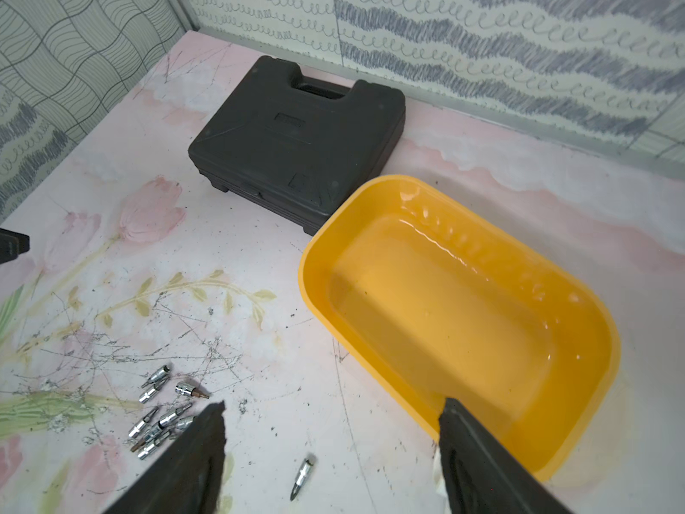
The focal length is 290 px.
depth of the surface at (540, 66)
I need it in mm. 339 millimeters.
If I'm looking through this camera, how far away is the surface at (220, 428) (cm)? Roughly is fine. 9 centimeters.
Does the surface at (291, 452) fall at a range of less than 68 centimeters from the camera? Yes.
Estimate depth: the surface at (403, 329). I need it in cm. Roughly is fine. 30 centimeters.
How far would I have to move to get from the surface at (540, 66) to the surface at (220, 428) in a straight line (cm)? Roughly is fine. 45 centimeters.
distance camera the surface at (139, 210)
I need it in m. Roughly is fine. 0.42 meters.
